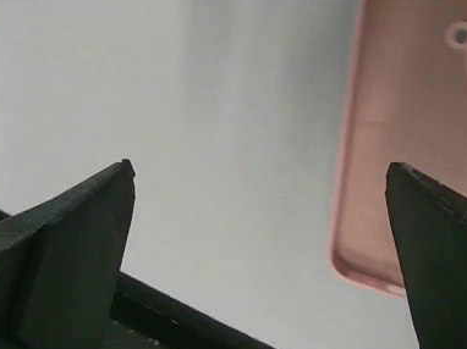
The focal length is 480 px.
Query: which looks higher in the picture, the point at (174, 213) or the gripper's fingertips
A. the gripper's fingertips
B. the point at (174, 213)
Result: A. the gripper's fingertips
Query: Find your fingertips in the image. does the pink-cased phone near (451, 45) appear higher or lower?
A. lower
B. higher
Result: B. higher
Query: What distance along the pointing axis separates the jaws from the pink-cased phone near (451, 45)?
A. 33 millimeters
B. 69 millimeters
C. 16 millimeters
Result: B. 69 millimeters
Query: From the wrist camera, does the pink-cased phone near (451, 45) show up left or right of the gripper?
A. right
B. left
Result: A. right
